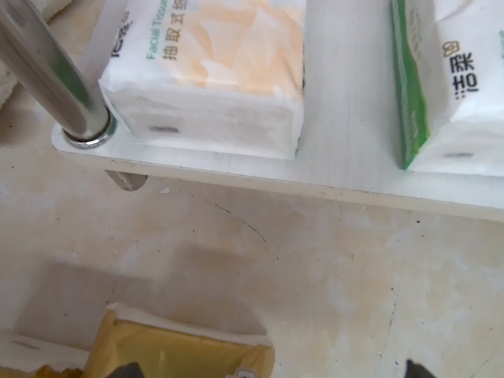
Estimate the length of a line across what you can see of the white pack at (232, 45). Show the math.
Real size ≈ 8.1 cm
Edges: (116, 40), (302, 48)
Apparent size = √((302 − 116)² + (48 − 40)²) = 186 px
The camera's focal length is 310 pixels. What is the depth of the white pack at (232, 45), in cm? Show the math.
Depth = focal length × real size / apparent size = 310 × 8.1 / 186 = 13.5 cm
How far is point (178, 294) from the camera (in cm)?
21.5
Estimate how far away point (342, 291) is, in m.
0.219
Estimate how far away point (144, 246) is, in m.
0.225
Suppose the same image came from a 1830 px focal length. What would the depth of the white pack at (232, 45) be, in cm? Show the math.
Depth = focal length × real size / apparent size = 1830 × 8.1 / 186 = 79.7 cm
